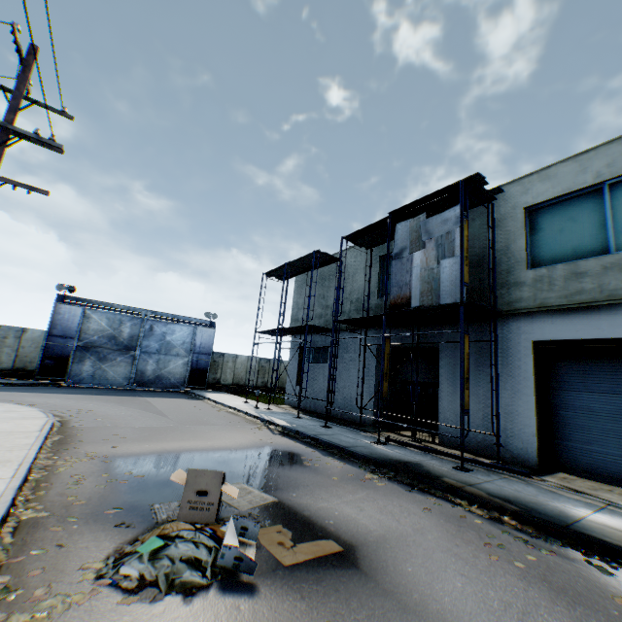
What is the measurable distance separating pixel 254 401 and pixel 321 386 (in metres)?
5.36

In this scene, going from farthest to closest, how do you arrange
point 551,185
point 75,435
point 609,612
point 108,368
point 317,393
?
point 108,368 > point 317,393 > point 551,185 > point 75,435 > point 609,612

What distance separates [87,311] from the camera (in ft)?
76.2

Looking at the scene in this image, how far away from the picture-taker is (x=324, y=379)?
61.8 feet

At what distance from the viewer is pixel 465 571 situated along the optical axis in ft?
13.4

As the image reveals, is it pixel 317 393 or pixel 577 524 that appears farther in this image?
pixel 317 393

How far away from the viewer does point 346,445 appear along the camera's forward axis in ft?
33.3

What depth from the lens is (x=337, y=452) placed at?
9.98m

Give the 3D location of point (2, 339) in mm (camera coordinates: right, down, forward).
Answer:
(-20262, 1883, 20422)

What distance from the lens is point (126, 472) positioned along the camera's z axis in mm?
6336

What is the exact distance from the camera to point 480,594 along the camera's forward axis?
144 inches

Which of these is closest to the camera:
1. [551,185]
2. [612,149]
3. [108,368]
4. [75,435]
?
[75,435]

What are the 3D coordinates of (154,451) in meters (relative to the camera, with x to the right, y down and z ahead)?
(-4.08, 3.65, 8.08)

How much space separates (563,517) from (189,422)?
1182 centimetres

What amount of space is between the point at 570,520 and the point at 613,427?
472 centimetres

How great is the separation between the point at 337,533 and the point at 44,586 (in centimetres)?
355

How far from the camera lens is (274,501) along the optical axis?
568 centimetres

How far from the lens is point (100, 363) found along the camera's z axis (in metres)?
23.2

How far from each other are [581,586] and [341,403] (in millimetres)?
13383

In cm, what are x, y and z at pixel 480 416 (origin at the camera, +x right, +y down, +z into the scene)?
(609, 379, 1116)

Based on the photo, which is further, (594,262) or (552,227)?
(552,227)

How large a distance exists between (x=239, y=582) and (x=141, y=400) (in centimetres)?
1683

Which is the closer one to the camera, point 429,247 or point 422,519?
point 422,519
